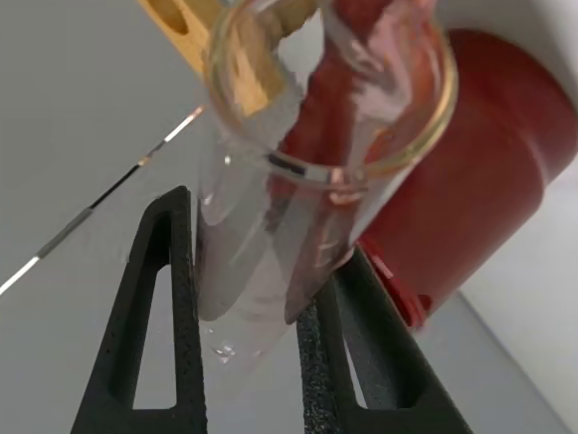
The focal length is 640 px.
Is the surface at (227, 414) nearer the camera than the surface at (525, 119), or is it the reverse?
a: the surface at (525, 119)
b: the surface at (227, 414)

a: the surface at (525, 119)

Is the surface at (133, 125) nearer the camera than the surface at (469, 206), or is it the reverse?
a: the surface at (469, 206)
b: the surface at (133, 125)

a: the surface at (469, 206)

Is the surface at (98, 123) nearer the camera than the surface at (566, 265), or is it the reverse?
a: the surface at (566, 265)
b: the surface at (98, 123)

a: the surface at (566, 265)

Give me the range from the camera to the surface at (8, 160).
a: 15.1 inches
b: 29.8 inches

a: 15.1 inches

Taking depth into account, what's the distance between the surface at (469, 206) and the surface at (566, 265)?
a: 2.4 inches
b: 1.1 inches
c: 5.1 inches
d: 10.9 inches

c: 5.1 inches

